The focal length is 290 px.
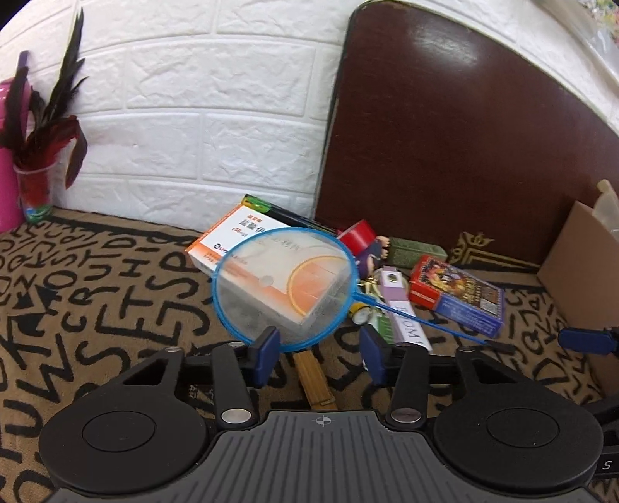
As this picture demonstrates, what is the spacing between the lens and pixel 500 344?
0.205 metres

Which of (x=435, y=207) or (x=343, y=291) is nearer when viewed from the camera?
(x=343, y=291)

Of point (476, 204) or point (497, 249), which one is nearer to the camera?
point (476, 204)

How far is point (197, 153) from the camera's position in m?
0.254

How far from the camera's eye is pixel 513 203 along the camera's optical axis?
268mm

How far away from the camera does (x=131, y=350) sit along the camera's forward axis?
5.72 inches

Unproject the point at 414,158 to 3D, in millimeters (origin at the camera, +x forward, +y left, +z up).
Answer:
(248, -87, 98)

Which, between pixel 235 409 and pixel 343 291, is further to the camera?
pixel 343 291

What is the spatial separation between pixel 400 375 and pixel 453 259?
0.263 metres

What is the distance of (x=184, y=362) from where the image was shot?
8.7 centimetres

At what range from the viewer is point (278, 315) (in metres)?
0.177

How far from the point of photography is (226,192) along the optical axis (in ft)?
0.917

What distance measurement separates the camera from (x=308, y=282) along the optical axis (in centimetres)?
19.0

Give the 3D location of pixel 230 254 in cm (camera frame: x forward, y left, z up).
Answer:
(20.6, 6.7, 0.6)

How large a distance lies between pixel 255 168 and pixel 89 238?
0.191 meters

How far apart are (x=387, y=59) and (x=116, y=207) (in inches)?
13.08

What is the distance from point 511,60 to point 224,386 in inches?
13.13
